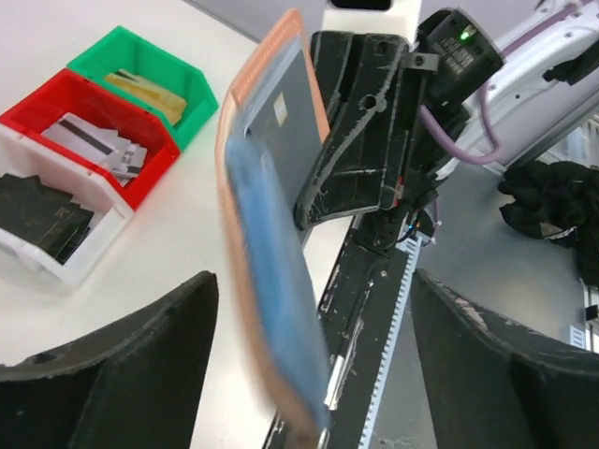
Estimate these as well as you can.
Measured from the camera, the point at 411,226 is 721mm away.
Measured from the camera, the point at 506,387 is 69mm away.
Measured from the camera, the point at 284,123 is 162mm away.
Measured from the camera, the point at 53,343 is 469mm away.
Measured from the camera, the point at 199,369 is 126mm away.
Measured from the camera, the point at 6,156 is 516mm away.
